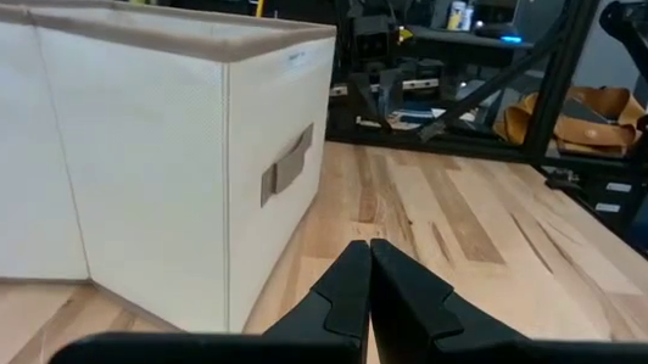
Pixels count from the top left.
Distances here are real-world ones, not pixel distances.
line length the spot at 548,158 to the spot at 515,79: 17.7cm
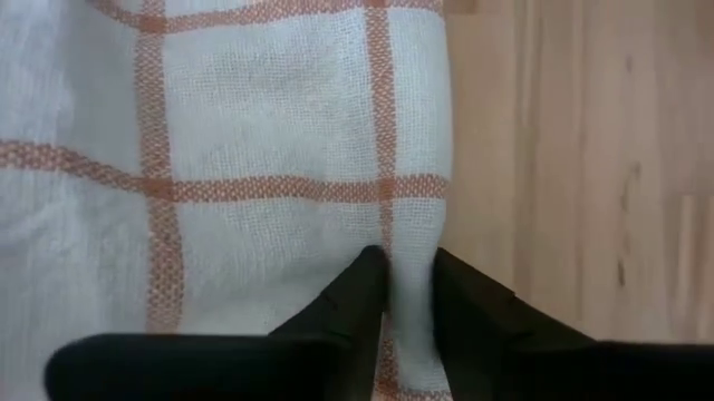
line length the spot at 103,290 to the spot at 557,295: 13.1cm
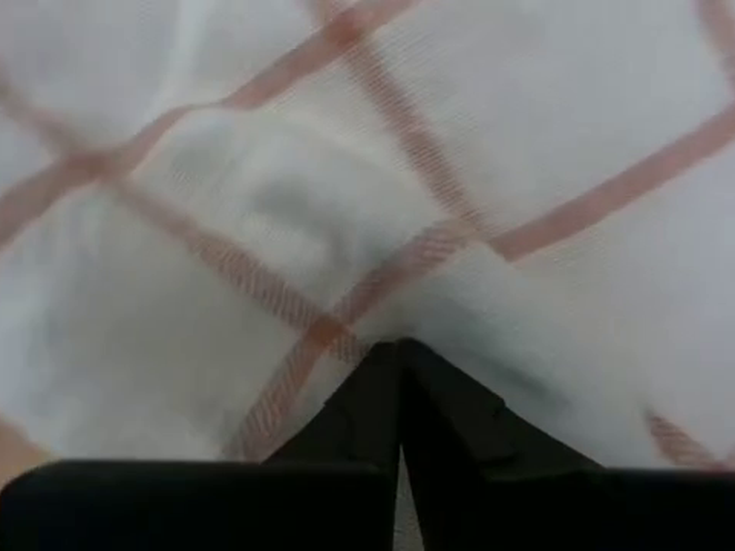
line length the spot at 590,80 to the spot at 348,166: 5.1cm
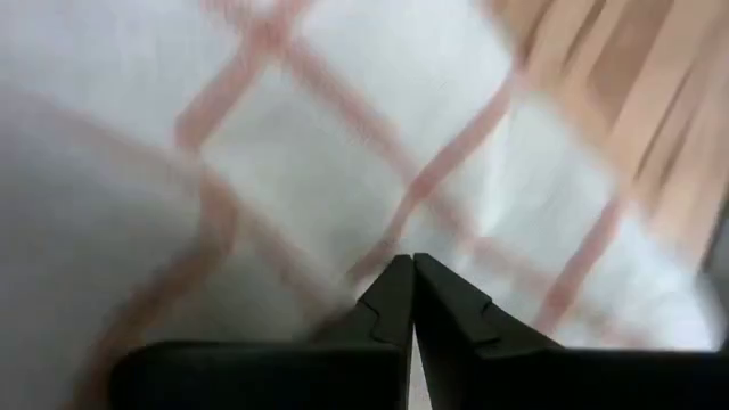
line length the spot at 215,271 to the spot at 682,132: 36.8cm
